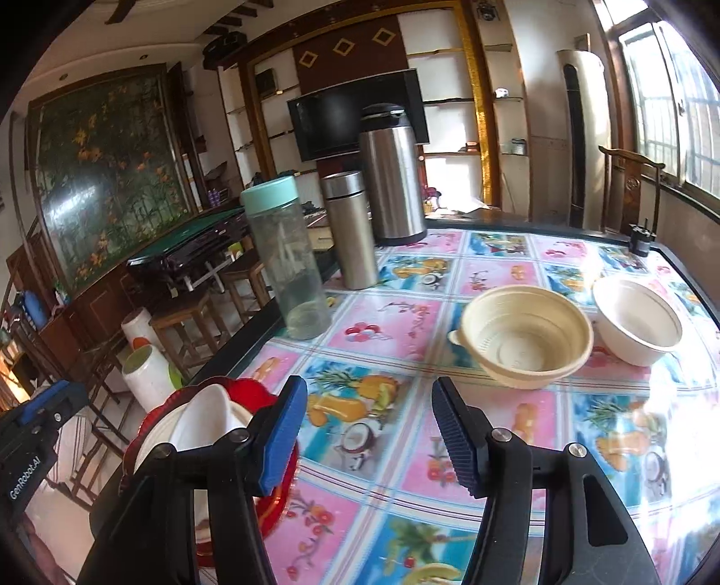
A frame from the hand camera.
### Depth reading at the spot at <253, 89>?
2069 mm

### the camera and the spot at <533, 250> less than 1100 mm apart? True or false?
True

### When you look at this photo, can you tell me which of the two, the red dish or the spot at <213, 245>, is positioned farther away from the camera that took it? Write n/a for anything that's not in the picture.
The spot at <213, 245>

